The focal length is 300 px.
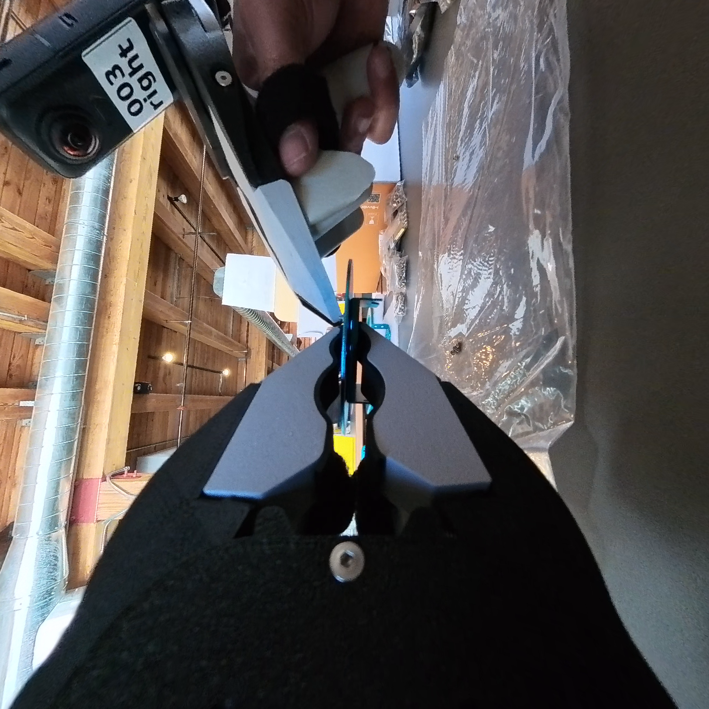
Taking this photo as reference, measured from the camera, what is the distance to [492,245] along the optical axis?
0.15 meters

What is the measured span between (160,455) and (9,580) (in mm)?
2127

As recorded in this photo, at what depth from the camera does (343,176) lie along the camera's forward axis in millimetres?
138

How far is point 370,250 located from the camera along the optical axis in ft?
1.66

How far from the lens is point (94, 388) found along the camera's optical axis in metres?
2.54

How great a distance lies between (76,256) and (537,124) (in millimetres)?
3179

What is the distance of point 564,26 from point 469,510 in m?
0.16

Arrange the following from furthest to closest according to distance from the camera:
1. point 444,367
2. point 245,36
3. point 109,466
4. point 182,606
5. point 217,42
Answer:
point 109,466 → point 444,367 → point 245,36 → point 217,42 → point 182,606

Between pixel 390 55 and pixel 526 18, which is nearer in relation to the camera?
pixel 526 18

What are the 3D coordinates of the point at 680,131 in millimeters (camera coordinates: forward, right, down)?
(68, 74, -51)

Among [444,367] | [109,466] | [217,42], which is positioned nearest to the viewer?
[217,42]

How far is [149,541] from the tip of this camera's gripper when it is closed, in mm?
115

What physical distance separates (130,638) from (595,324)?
12.4 centimetres

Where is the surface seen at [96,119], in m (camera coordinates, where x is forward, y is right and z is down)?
(0.146, -0.127, -0.115)

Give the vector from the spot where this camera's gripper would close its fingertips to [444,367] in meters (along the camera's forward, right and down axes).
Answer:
(0.062, 0.065, 0.024)

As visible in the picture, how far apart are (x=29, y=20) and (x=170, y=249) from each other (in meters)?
2.46

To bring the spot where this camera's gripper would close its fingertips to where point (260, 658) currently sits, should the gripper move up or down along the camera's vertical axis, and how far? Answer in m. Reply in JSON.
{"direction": "down", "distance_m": 0.055}

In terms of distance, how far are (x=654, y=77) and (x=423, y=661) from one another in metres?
0.13

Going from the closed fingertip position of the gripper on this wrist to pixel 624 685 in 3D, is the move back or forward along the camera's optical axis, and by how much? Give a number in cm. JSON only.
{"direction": "back", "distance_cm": 11.3}

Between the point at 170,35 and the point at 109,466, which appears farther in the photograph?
the point at 109,466

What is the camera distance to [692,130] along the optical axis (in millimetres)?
65

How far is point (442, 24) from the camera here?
0.751 ft

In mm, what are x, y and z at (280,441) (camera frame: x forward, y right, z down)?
(76, -19, 22)

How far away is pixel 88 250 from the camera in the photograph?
2.35 meters

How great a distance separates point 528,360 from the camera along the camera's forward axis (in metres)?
0.12

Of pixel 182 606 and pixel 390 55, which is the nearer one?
pixel 182 606

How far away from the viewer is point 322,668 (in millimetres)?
39
